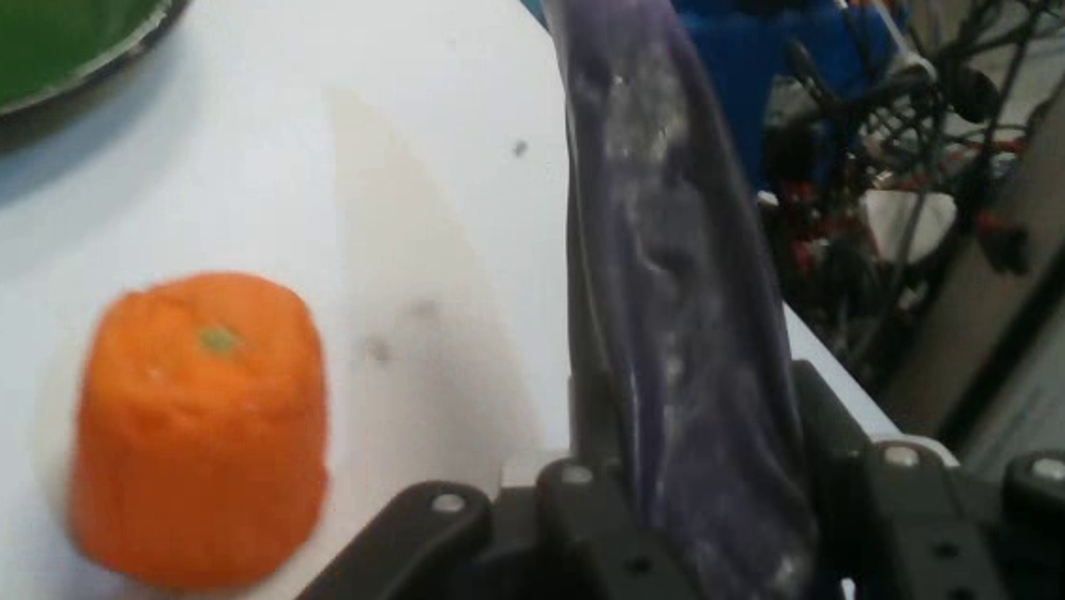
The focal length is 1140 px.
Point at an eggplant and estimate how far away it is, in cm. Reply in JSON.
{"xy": [668, 278], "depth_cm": 17.0}
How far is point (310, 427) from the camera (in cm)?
25.1
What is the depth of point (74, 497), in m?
0.25
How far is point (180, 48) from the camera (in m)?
0.40
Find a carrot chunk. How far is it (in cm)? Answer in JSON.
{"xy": [200, 429], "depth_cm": 22.9}
